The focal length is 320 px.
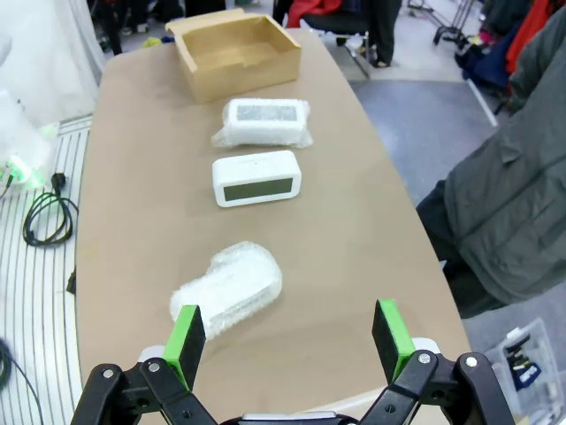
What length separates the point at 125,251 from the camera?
1.562 ft

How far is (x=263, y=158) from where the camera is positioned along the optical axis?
0.492 meters

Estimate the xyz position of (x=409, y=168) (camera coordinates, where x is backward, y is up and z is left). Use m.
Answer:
(-1.771, 0.298, -0.734)

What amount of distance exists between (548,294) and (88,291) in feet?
7.135

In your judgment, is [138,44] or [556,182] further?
[138,44]

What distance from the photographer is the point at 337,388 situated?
15.84 inches

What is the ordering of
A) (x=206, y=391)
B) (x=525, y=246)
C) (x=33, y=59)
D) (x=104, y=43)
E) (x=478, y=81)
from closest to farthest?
(x=206, y=391), (x=525, y=246), (x=33, y=59), (x=104, y=43), (x=478, y=81)

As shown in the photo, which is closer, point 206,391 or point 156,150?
point 206,391

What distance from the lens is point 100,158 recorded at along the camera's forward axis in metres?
0.561

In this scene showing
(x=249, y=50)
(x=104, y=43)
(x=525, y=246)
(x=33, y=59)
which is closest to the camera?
(x=525, y=246)

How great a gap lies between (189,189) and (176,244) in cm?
10.4

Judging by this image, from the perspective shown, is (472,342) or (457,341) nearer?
(457,341)

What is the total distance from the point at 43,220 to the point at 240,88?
1.845ft

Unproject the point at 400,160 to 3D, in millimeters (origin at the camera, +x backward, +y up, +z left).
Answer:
(-1793, 347, -682)

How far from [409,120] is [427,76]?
0.686 metres

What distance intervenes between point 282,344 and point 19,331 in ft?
1.909

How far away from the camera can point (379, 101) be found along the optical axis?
2040mm

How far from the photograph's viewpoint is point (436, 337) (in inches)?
17.44

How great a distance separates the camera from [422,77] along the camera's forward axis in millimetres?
2269

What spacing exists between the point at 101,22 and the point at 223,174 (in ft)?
8.590

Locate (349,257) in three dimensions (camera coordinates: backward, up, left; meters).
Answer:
(-0.501, -0.059, -0.104)

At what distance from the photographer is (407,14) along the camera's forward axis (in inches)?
113.82

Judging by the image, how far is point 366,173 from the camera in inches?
22.98
